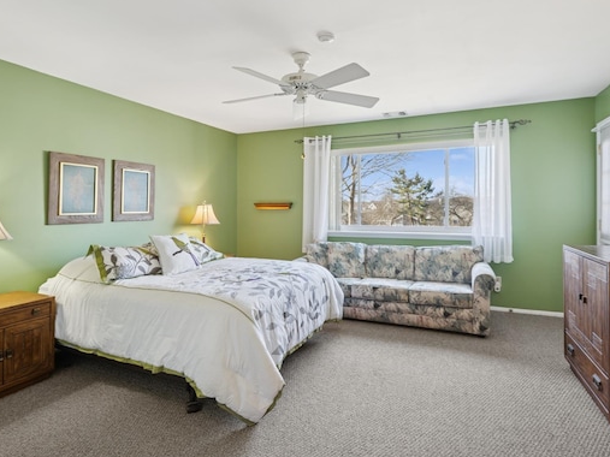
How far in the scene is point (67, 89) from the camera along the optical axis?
11.8ft

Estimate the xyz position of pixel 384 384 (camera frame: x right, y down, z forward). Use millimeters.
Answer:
(606, 1185, 2745)

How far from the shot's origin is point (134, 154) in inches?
168

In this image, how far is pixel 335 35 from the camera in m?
2.62

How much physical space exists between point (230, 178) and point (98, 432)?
427 centimetres

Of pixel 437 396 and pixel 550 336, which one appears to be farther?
pixel 550 336

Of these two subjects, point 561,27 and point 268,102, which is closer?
point 561,27

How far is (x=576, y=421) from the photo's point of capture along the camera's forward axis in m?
2.22

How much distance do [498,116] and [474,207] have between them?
1.18m

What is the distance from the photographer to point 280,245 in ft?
19.2

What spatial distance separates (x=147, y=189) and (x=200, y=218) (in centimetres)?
76

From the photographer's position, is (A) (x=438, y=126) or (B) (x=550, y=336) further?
(A) (x=438, y=126)

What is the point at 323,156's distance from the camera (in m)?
5.35

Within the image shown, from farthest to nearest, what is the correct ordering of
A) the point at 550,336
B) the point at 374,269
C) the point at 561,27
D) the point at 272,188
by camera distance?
1. the point at 272,188
2. the point at 374,269
3. the point at 550,336
4. the point at 561,27

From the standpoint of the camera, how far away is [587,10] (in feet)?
7.57

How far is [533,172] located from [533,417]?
123 inches

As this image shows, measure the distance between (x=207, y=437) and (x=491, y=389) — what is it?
2.02 m

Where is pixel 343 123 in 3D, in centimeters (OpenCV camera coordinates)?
(57, -155, 534)

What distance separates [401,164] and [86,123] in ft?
12.6

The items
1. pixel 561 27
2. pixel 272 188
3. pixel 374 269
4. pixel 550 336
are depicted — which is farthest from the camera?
pixel 272 188

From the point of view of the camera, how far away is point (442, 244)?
4805 millimetres

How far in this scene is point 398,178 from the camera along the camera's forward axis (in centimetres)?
513

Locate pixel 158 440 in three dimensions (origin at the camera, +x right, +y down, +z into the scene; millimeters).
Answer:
(-846, 1227, 2108)
